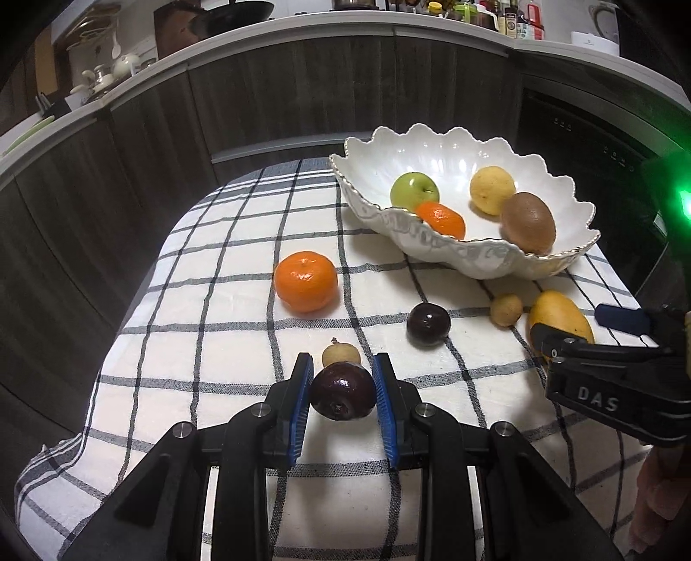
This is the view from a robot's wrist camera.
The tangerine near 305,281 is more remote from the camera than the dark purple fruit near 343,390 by 3.0 inches.
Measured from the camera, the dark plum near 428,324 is 6.4 inches away.
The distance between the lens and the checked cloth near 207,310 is 8.1 inches.
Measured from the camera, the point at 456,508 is 1.5 inches away.
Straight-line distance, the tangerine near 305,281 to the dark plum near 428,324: 3.4 inches.
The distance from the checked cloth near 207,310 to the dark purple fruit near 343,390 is 6.2 inches.
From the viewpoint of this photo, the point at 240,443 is 2.3 inches away.
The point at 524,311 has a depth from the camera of 7.3 inches.
